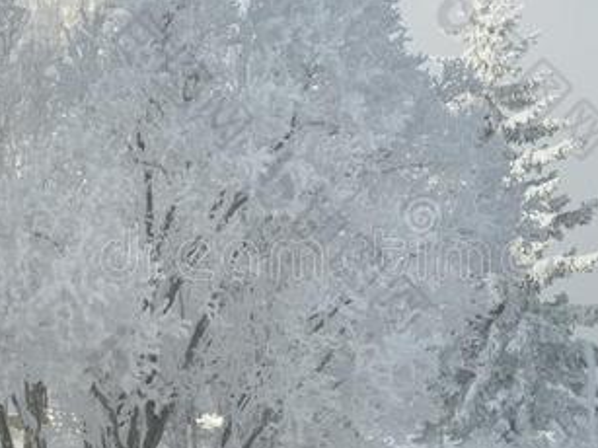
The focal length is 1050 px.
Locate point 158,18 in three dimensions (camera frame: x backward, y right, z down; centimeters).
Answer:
(-944, -125, -184)

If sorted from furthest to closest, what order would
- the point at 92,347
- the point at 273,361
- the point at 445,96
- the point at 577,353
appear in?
the point at 577,353 → the point at 445,96 → the point at 273,361 → the point at 92,347

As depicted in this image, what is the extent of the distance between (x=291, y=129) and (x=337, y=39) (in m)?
0.89

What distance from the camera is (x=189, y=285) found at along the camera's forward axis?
33.2ft

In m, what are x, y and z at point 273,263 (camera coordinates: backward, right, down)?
(-9.94, -0.24, 0.38)

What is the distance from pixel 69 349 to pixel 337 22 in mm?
3753

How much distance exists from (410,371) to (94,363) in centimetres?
273

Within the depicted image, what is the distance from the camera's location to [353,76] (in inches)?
378

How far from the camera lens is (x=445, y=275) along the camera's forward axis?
10.7 m

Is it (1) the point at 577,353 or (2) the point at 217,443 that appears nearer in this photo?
(2) the point at 217,443

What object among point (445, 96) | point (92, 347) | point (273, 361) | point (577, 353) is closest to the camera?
point (92, 347)

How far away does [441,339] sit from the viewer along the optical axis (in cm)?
1007

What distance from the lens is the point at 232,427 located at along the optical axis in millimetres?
10197

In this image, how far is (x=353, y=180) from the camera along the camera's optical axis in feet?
31.2

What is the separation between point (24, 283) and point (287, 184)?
2.65 meters

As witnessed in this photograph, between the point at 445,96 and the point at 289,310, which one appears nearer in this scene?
the point at 289,310

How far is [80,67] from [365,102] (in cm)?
285

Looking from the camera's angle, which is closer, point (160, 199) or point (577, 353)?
point (160, 199)

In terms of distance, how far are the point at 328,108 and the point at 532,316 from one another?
12523 mm

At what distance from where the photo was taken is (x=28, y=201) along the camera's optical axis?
826cm

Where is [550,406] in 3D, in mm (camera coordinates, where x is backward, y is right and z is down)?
(-20947, 5063, 3670)

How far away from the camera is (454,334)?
11.6m

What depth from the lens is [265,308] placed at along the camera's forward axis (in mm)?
9724
